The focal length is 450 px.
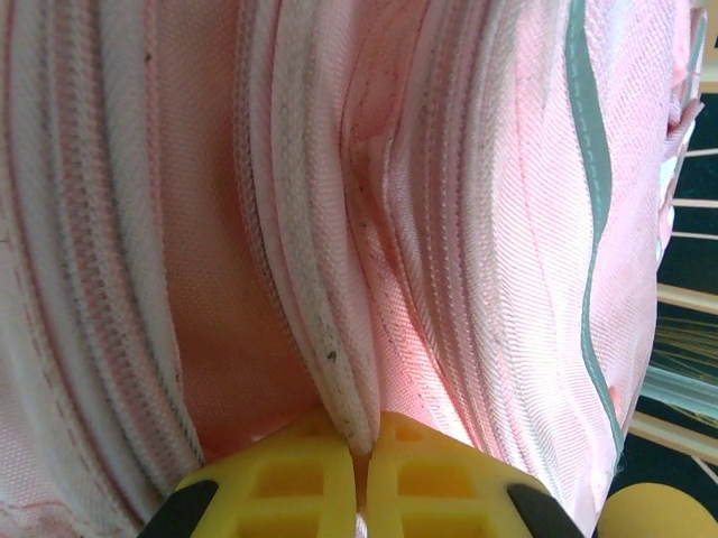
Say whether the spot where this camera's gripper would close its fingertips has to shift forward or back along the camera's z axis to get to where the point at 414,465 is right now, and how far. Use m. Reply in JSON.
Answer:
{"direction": "back", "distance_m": 0.023}

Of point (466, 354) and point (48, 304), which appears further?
point (466, 354)

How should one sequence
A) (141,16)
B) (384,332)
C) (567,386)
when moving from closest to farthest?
(141,16)
(384,332)
(567,386)

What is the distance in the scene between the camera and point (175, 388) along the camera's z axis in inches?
2.89

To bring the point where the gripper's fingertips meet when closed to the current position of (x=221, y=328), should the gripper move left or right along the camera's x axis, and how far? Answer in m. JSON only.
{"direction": "left", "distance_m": 0.026}

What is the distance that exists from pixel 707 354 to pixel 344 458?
853 mm

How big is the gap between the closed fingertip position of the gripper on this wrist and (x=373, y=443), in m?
0.019

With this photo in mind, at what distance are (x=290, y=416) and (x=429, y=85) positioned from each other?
6.6 centimetres

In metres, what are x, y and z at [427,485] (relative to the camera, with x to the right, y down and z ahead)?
(0.011, 0.034, 0.071)

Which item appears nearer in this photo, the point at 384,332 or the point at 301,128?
the point at 301,128

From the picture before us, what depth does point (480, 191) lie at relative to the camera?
0.242ft

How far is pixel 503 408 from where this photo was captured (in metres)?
0.096

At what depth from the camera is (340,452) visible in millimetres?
72

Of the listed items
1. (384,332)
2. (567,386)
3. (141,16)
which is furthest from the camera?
(567,386)

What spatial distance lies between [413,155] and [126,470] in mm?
72

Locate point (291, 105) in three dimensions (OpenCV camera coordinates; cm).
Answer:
(-0.9, -2.4, 6.4)

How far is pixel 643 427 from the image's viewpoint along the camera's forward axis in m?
0.785

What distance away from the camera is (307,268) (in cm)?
6.9

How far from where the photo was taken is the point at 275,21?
0.204ft

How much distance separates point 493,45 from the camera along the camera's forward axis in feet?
0.222

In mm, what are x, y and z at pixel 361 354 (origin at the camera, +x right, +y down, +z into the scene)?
(1, 14, 75)

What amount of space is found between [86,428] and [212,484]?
0.081 ft

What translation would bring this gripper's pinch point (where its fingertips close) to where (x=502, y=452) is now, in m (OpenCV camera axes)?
(0.032, 0.008, 0.008)

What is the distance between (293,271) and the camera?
6.9 centimetres

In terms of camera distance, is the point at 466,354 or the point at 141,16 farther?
the point at 466,354

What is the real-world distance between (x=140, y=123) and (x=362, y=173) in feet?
0.114
